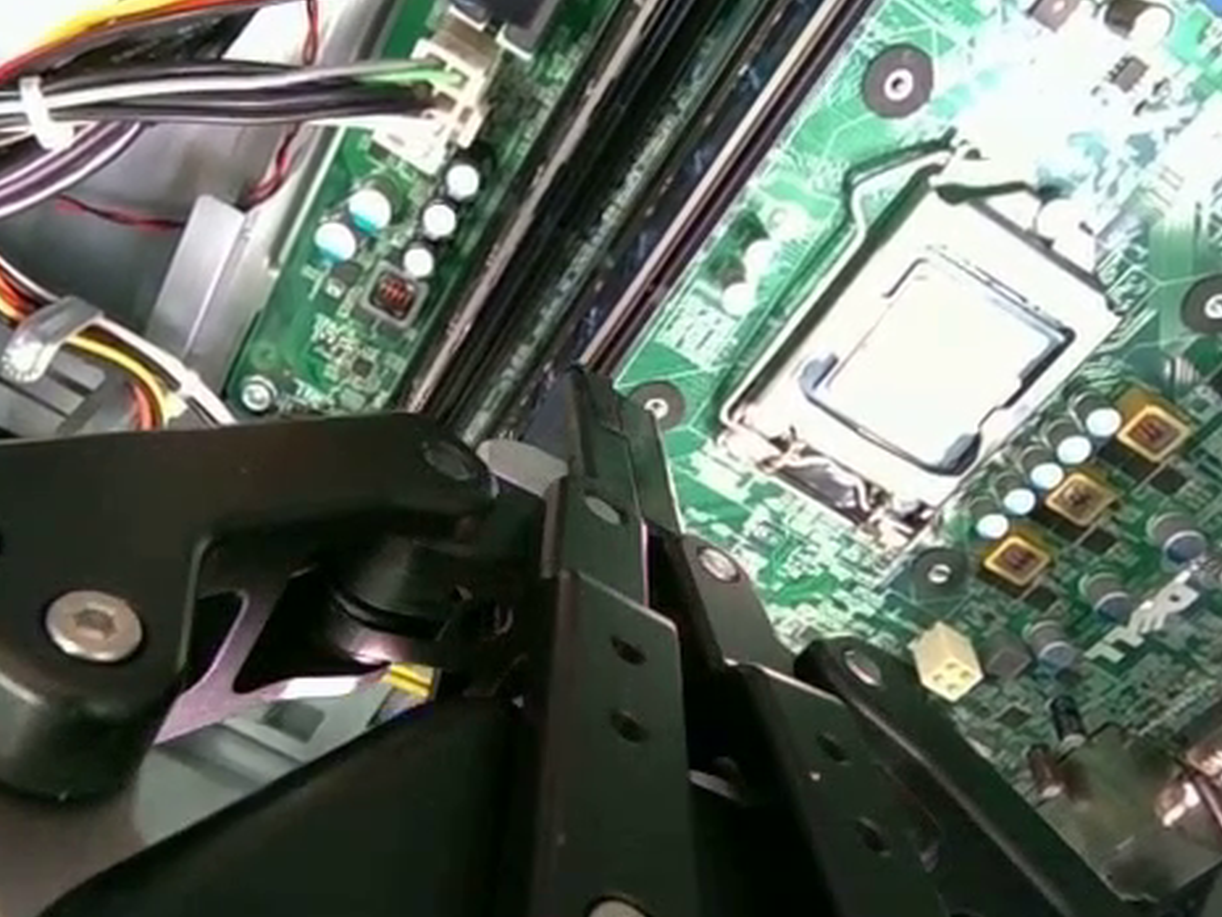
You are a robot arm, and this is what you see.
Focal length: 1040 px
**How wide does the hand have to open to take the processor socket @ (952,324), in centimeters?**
Best guess: 6.6 centimeters.

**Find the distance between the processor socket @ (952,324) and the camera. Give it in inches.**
7.7 inches, roughly.

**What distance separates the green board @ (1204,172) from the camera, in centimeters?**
Around 18.0 centimeters.

